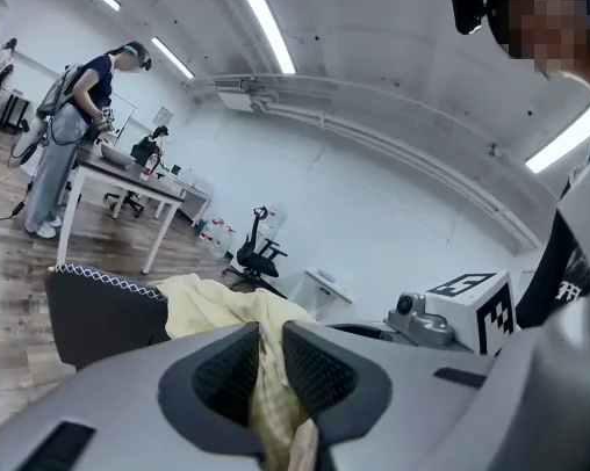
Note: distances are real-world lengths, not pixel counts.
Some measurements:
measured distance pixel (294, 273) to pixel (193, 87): 5.32 meters
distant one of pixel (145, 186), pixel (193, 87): pixel (193, 87)
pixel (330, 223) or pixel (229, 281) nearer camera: pixel (229, 281)
